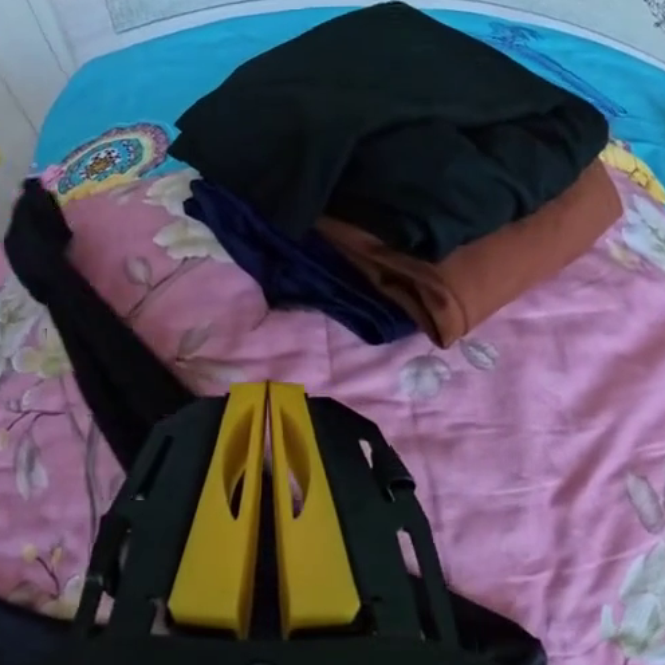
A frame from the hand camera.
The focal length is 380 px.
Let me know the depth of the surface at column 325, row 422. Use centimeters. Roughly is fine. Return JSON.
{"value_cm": 10}
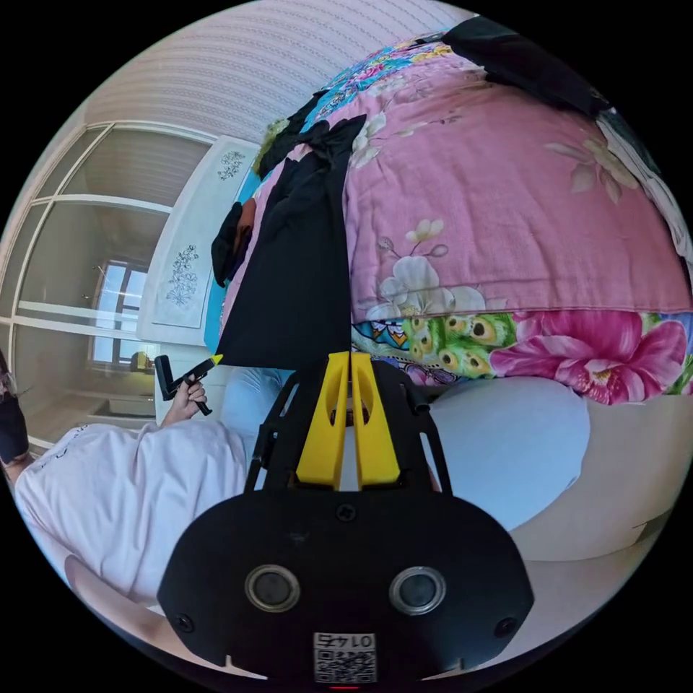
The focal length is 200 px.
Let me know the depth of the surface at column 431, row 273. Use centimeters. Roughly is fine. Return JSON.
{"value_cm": 19}
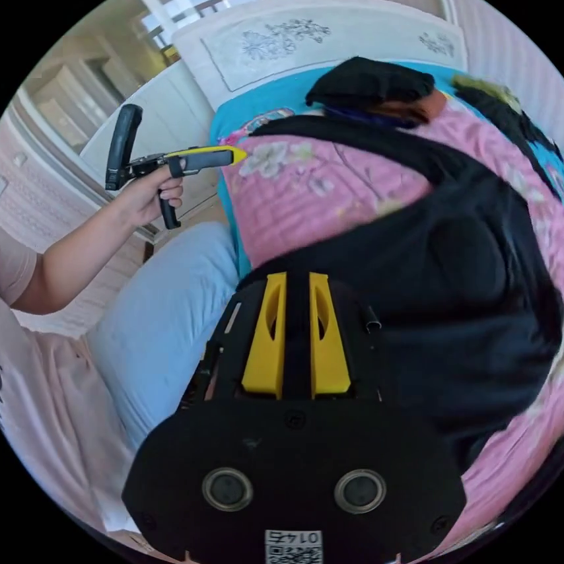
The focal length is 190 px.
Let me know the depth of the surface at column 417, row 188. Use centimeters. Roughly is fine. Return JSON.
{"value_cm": 22}
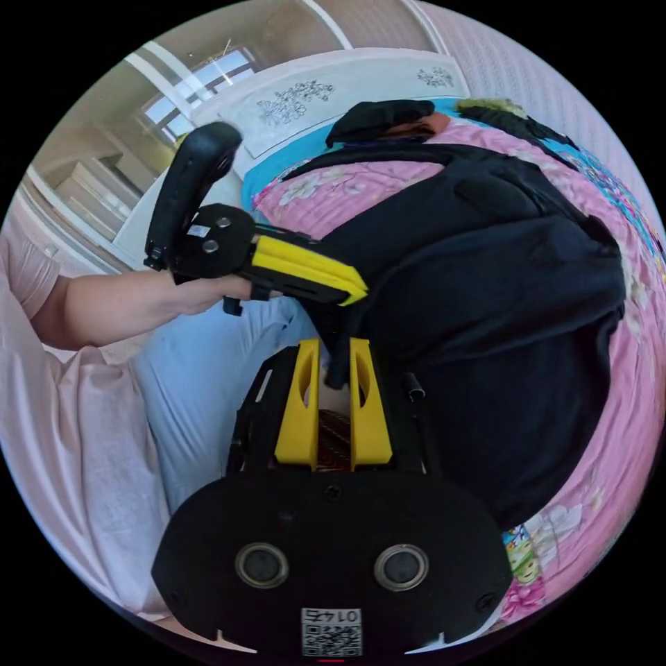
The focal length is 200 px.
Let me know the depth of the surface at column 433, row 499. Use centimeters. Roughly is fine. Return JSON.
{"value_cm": 4}
